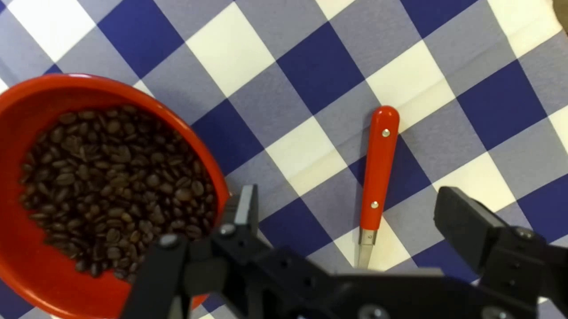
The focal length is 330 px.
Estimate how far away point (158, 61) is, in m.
0.22
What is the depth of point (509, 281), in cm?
8.6
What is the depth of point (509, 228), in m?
0.12
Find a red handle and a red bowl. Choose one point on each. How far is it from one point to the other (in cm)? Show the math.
Red handle: pixel (385, 118), depth ≈ 21.0 cm
Red bowl: pixel (73, 296), depth ≈ 22.6 cm
Offset across the image ≈ 24.3 cm
Depth offset = 22.6 - 21.0 = 1.6 cm
Straight-line distance = √(offset across the image² + depth offset²) = √(24.3² + 1.6²) = 24.4 cm
